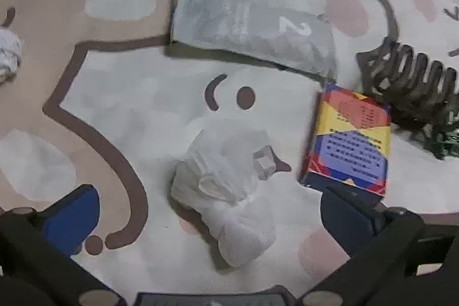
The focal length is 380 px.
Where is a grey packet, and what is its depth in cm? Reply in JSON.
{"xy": [207, 21], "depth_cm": 30.7}
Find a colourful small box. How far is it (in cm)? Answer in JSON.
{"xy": [354, 130], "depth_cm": 26.6}
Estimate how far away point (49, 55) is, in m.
0.287
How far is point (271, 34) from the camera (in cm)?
30.1
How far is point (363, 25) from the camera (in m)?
0.339
